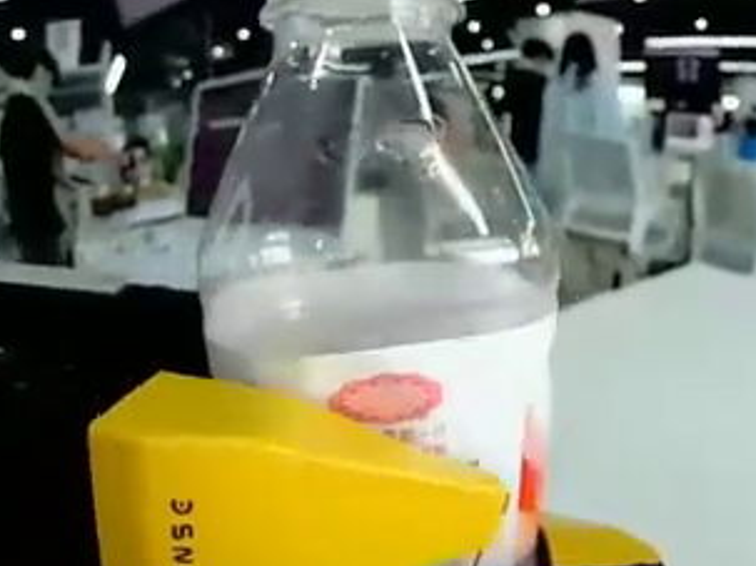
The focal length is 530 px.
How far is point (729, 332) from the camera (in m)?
0.683
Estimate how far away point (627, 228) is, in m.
2.288
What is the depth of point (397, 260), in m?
0.067
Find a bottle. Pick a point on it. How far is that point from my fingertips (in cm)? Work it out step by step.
Where the fingertips would meet: at (433, 505), depth ≈ 12.8 cm
Bottle: at (375, 268), depth ≈ 6.7 cm
Forward = object depth - fingertip depth = 6.7 - 12.8 = -6.1 cm
Right of the fingertips ≈ -1.3 cm
Down from the fingertips ≈ -5.8 cm
Straight-line distance = √(forward² + right² + down²) = √((-6.1)² + (-1.3)² + (-5.8)²) = 8.5 cm
